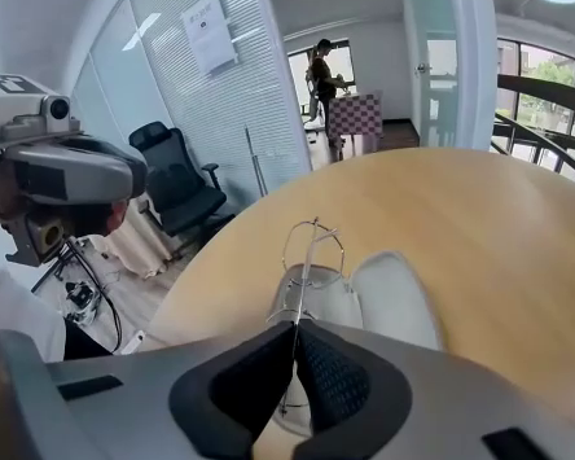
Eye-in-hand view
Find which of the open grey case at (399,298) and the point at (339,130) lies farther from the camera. The point at (339,130)
